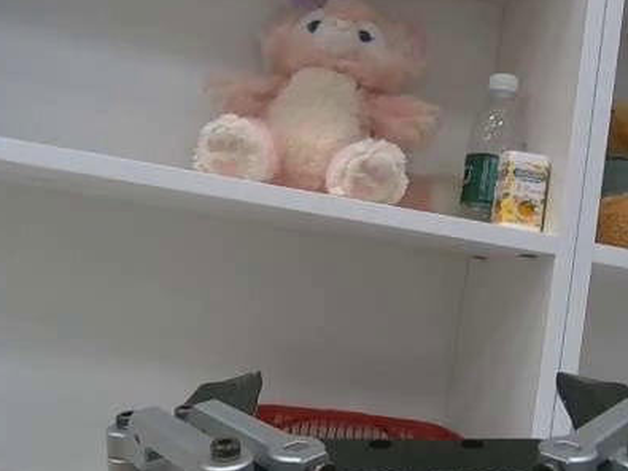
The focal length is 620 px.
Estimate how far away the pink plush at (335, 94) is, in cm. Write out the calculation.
Physical size ≈ 21.1 cm
Endpoints: (243, 78), (437, 113)
Size in the image = √((437 − 243)² + (113 − 78)²) = 197 px
Distance = focal length × physical size ÷ size in the image = 620 × 21.1 ÷ 197 = 66.4 cm
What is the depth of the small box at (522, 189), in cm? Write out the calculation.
Physical size ≈ 4.8 cm
Endpoints: (497, 186), (546, 193)
Size in the image = √((546 − 497)² + (193 − 186)²) = 49 px
Distance = focal length × physical size ÷ size in the image = 620 × 4.8 ÷ 49 = 60.7 cm
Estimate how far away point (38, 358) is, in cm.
70.2
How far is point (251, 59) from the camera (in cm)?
76.3
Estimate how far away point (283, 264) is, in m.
0.763
